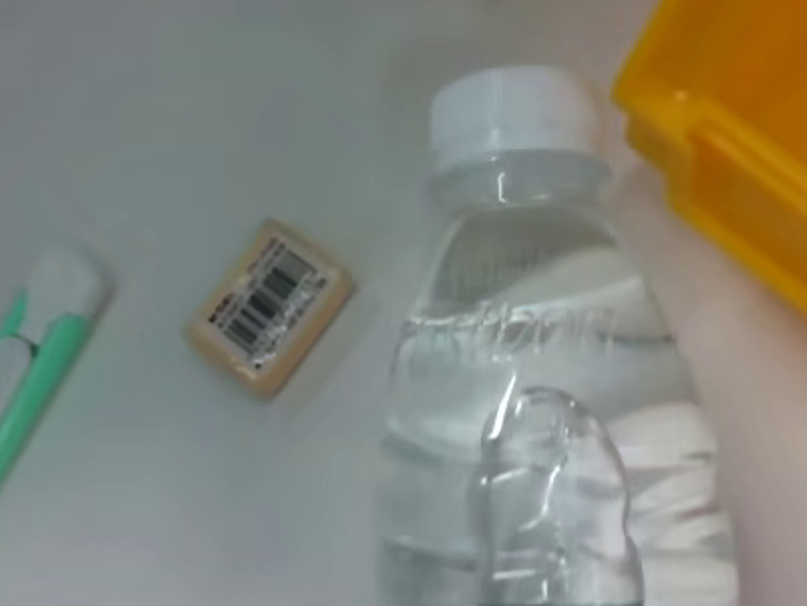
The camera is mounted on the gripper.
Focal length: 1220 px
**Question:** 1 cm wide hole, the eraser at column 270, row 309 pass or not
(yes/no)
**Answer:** no

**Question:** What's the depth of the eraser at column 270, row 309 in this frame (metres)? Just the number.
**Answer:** 0.251

